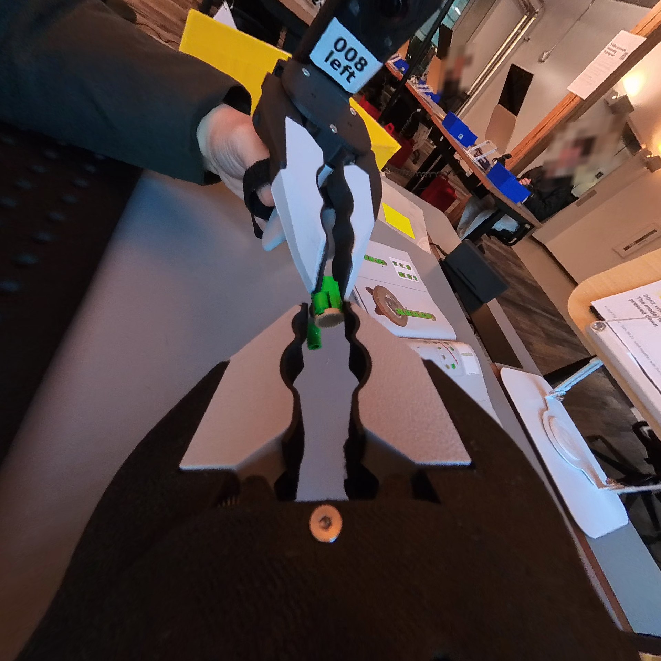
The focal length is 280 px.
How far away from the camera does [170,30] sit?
2223 mm

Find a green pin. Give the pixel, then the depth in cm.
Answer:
(314, 336), 14.5 cm

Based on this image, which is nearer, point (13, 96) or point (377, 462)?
point (377, 462)

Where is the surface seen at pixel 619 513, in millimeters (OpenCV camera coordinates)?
(410, 259, 393)

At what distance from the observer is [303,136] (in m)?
0.160

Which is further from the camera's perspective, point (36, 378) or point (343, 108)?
point (343, 108)

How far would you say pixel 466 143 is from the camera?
246.4cm

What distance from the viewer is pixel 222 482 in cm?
6.0

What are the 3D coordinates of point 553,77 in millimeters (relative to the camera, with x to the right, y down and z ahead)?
(3820, -4333, 4753)

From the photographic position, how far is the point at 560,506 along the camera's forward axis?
0.338 metres

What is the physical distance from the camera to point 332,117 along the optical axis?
18.0 centimetres

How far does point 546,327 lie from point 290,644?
4205mm

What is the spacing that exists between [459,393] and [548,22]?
822.6 centimetres

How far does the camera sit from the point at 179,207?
280 millimetres

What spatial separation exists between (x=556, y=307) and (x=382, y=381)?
5.320 meters

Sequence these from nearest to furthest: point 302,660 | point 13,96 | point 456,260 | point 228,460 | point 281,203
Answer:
1. point 302,660
2. point 228,460
3. point 281,203
4. point 13,96
5. point 456,260

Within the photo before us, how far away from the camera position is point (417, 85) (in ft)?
9.861

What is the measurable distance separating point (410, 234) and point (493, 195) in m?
1.951
